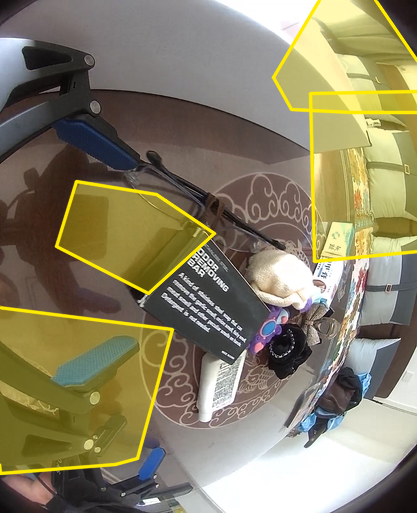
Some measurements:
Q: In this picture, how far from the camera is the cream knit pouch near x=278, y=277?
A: ~14.5 cm
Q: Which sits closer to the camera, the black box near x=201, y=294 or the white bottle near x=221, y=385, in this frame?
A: the black box
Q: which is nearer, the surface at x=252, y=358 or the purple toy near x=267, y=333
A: the purple toy near x=267, y=333
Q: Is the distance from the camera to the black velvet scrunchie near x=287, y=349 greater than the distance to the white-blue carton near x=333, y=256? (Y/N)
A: N
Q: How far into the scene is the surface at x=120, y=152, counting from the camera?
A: ~8.7 cm
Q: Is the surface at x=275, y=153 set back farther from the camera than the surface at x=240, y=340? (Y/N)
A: Y
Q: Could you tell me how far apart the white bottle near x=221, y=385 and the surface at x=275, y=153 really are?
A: ~25.9 cm
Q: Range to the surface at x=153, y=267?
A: ~12.5 cm
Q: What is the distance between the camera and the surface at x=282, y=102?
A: ~12.2 cm
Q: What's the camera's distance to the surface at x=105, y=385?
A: ~12.6 cm
